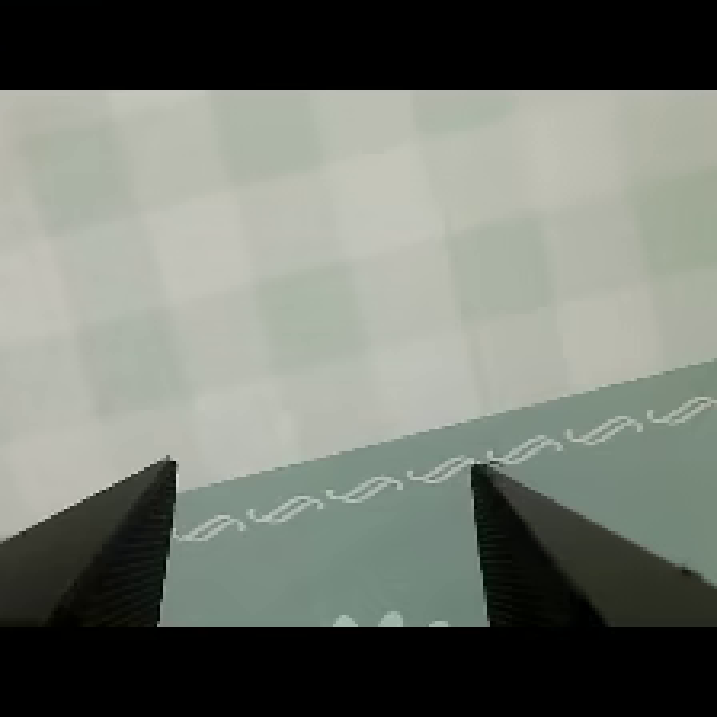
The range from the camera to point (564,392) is 12.6 inches.
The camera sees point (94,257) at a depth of 12.1 inches.
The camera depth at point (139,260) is 12.2 inches.
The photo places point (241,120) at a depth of 11.9 inches.
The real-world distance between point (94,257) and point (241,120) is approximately 3.2 inches.
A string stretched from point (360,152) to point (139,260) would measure 3.9 inches.
